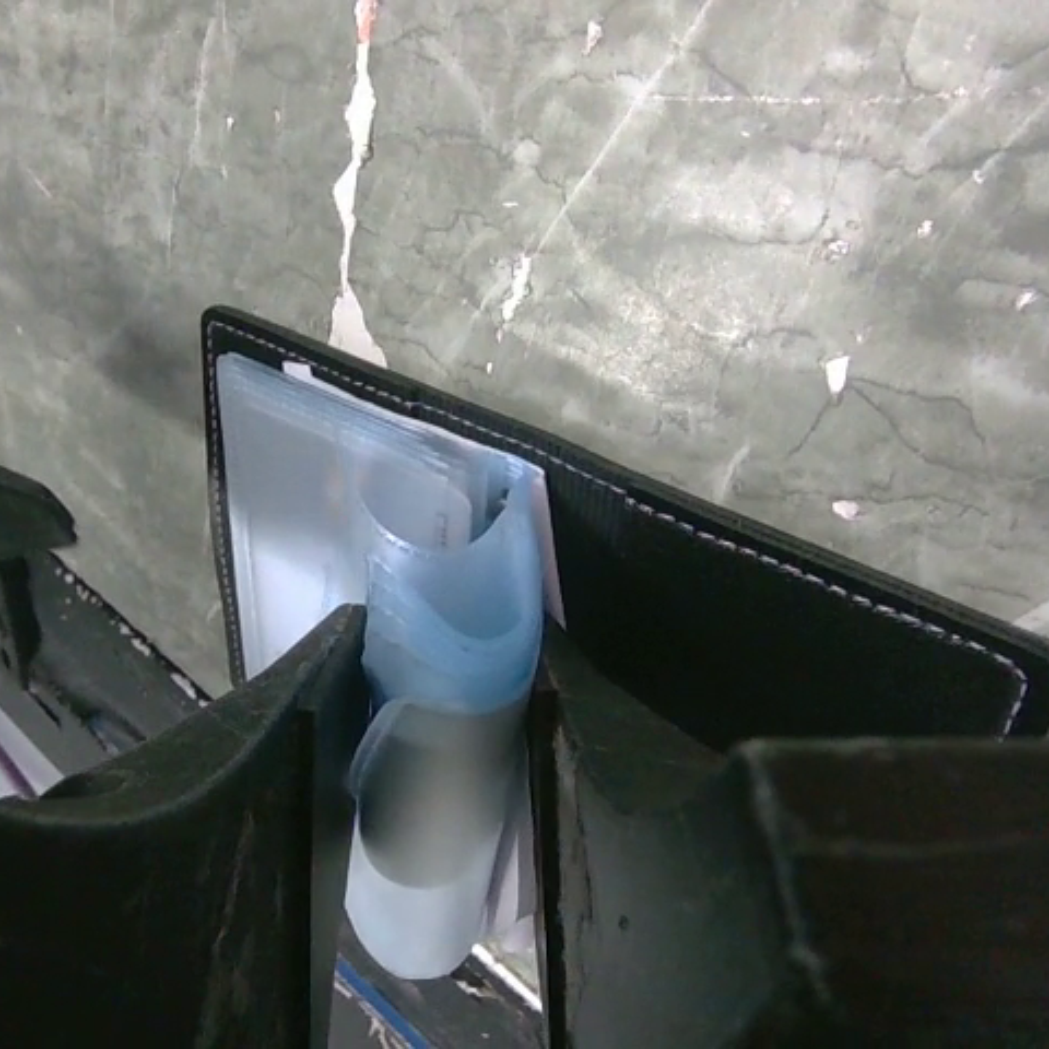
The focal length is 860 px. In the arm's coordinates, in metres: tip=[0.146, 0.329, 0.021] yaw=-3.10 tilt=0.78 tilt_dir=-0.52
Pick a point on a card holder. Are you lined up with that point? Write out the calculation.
Card holder: at (746, 632)
Spot straight below the gripper: (497, 590)
Error right in the picture: about 0.048 m
Error up in the picture: about 0.014 m (measured parallel to the ground, though from here the point appears below the landing spot)
Picture right, in the arm's axes = (cos(yaw), sin(yaw)) = (cos(-3.10), sin(-3.10)) = (-0.999, -0.042)
Picture up, in the arm's axes = (-sin(yaw), cos(yaw)) = (0.042, -0.999)
Move = error right * picture right + error up * picture up = 0.048 * (-0.999, -0.042) + 0.014 * (0.042, -0.999) = (-0.047, -0.016) m
Goal = tip + move = (0.146, 0.329) + (-0.047, -0.016) = (0.099, 0.313) m
Length of the move = sqrt((-0.047)^2 + (-0.016)^2) = 0.050 m
Lined up (within 0.02 m)? 0.050 >= 0.02, so no
